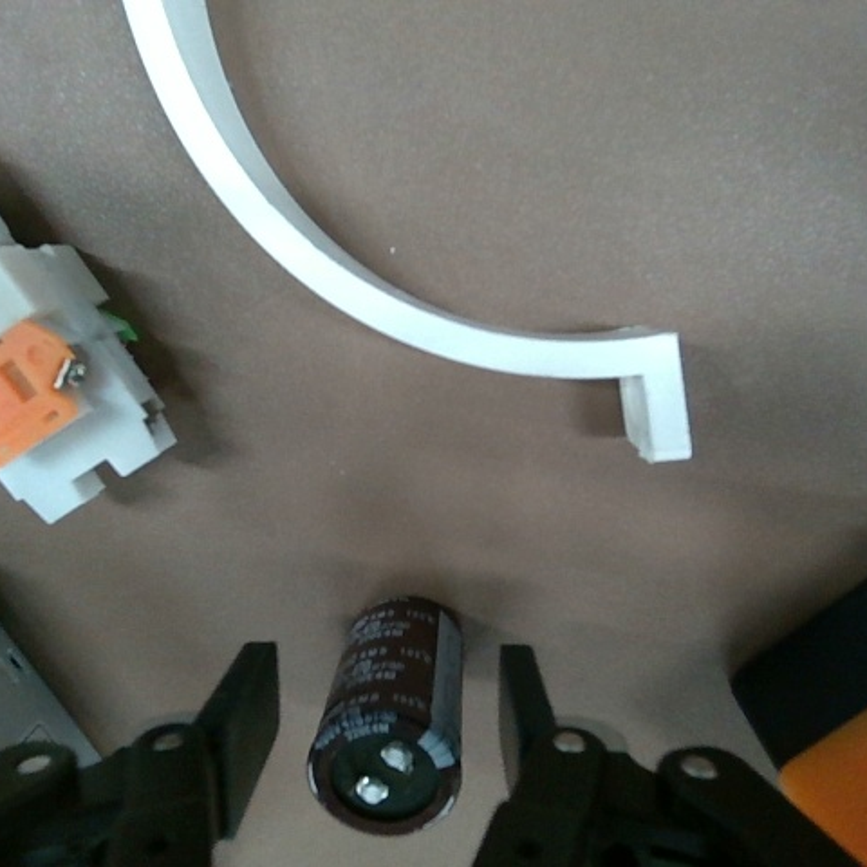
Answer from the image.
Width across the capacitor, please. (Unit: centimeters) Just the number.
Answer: 2.8
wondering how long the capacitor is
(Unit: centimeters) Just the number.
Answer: 4.9
